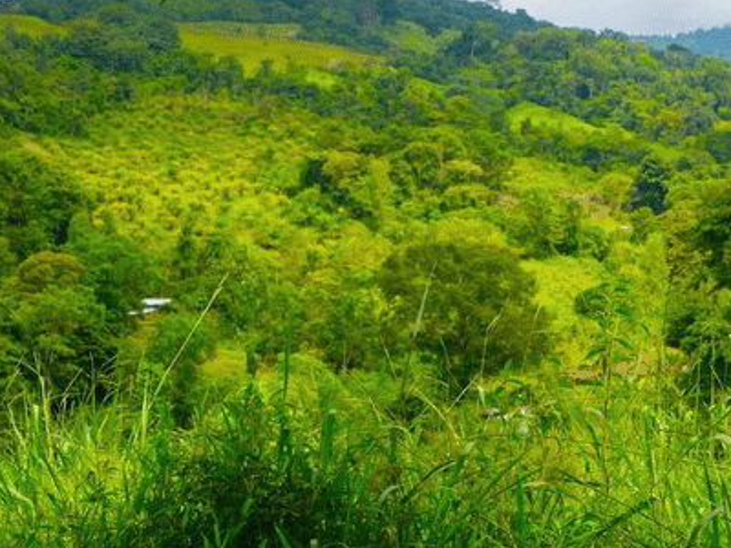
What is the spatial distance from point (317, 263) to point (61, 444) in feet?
166

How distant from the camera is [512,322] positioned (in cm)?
2487

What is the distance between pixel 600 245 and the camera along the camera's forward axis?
54.1 metres

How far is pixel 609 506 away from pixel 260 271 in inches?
1836

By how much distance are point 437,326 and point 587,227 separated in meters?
36.7

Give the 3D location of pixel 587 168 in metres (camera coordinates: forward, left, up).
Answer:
(77.88, -19.61, 9.26)

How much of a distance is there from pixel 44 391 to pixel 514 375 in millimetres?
1225

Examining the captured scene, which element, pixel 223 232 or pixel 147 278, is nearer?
pixel 147 278

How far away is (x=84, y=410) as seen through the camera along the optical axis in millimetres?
2551

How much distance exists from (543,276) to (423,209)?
14.7 m

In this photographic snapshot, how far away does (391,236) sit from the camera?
62.1 metres

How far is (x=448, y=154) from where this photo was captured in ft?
245

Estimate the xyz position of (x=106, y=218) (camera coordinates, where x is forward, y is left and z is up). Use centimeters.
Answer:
(5685, 1591, 351)

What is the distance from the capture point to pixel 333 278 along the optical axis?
44.7 meters

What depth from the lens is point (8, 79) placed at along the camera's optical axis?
3116 inches

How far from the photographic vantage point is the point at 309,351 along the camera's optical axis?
36.7m

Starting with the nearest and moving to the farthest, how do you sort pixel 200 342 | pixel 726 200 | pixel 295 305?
1. pixel 726 200
2. pixel 200 342
3. pixel 295 305

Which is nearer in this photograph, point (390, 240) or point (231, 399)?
point (231, 399)

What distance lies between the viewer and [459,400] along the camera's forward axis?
2067 millimetres

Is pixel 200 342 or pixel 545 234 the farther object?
pixel 545 234

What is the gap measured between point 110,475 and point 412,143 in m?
73.1

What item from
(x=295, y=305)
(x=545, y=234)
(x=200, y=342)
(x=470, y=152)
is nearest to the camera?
(x=200, y=342)

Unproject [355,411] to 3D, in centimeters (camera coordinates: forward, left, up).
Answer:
(219, 2, -33)
